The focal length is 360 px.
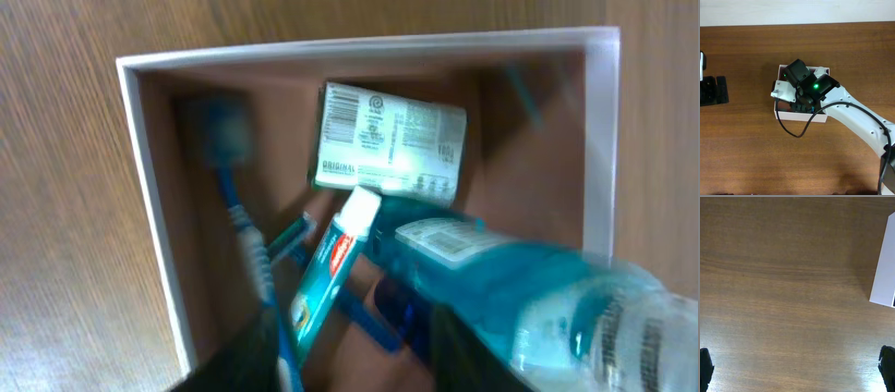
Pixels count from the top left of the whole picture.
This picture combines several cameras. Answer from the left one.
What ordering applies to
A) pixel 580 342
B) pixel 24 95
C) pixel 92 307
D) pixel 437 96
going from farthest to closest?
pixel 437 96
pixel 92 307
pixel 24 95
pixel 580 342

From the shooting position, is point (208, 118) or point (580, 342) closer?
point (580, 342)

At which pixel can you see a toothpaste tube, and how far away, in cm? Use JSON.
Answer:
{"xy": [332, 261], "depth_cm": 18.8}

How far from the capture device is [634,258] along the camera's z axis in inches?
12.26

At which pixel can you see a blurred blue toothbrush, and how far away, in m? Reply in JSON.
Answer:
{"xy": [245, 240], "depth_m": 0.204}

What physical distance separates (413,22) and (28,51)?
204 millimetres

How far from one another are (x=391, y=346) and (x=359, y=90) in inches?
6.64

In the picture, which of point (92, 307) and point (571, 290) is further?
point (92, 307)

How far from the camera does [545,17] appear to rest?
0.817 feet

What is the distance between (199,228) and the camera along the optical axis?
19.6cm

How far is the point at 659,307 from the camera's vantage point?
0.299 ft

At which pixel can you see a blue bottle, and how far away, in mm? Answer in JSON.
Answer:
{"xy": [524, 294], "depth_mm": 113}

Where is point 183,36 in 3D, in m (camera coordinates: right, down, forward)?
(-0.085, -0.083, 0.184)

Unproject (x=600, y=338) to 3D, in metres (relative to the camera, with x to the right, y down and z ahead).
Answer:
(0.070, 0.040, 0.097)

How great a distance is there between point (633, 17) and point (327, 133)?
273 mm

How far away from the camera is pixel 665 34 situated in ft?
0.939

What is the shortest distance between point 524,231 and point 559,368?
0.124 meters

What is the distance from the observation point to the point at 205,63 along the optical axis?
108 millimetres

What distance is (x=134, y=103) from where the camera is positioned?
0.101 metres

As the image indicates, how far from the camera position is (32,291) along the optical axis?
179 millimetres

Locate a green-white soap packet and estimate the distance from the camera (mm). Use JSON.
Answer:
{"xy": [389, 141], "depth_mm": 193}
